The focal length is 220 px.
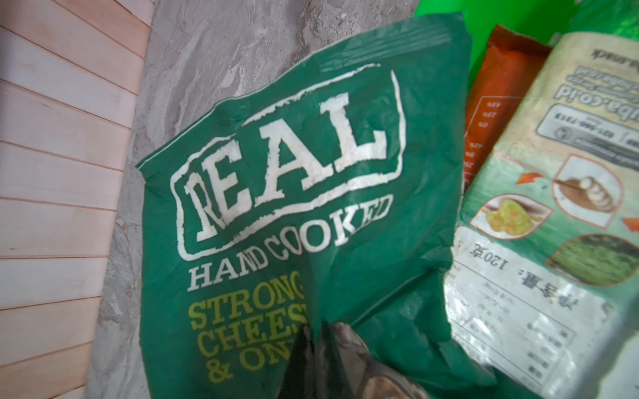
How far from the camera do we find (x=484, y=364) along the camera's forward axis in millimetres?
123

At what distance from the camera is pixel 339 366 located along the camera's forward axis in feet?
0.22

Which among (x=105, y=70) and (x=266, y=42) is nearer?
(x=266, y=42)

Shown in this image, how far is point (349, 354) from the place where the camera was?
3.89 inches

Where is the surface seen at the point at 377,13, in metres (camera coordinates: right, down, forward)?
(0.064, -0.178, 0.223)

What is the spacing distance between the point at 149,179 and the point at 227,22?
28.4cm

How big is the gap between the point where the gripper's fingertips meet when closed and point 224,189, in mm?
76

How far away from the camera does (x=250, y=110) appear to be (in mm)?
109

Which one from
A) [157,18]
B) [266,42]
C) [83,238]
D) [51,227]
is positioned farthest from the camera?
[157,18]

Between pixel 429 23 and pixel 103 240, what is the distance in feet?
1.67

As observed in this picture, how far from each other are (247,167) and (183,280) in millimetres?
67

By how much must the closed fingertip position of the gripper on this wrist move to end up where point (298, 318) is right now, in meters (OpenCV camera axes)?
(-0.007, -0.004, 0.002)

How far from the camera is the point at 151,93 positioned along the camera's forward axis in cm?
36.1

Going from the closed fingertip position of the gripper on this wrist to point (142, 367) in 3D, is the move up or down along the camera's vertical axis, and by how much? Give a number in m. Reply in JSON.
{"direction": "down", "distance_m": 0.149}

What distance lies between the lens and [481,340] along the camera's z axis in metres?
0.13

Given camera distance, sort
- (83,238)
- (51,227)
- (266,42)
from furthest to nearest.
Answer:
1. (83,238)
2. (51,227)
3. (266,42)

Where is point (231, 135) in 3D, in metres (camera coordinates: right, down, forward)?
(-0.042, -0.032, 0.113)

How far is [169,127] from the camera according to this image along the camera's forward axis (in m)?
0.33

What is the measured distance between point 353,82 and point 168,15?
0.45 metres

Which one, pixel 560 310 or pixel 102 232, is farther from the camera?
pixel 102 232

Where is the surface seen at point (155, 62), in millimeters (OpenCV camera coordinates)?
(-262, -218, 369)

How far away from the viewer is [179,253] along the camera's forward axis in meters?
0.12

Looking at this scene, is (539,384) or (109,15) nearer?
(539,384)

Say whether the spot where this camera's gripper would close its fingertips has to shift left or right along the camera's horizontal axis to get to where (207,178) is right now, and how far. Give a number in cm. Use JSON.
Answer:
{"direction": "left", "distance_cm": 5.7}

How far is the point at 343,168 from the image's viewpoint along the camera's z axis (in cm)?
9.6

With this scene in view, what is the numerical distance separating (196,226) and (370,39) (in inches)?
4.85
